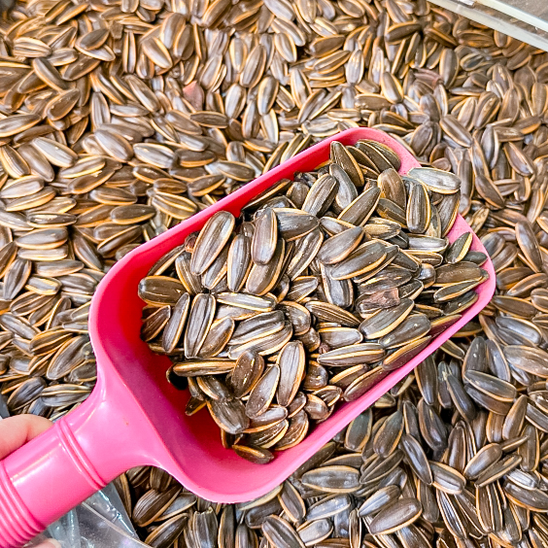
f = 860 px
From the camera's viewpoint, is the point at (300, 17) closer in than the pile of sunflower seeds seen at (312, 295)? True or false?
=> False
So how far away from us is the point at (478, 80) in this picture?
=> 36.6 centimetres
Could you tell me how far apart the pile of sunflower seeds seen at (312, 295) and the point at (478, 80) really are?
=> 12.9 centimetres
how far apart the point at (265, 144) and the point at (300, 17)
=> 5.9 centimetres
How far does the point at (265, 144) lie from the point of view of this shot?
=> 35.4 centimetres
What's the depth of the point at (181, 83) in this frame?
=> 36.0 centimetres
